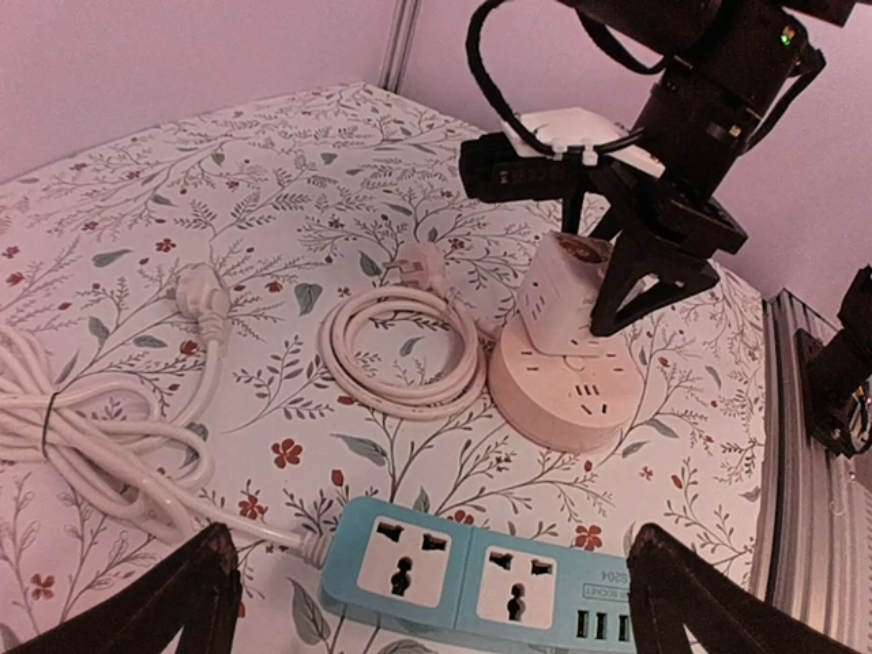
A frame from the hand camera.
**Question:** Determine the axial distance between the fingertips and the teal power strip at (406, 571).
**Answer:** Close to 5.0 cm.

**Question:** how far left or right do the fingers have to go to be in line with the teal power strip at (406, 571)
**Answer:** That's 1.1 cm left.

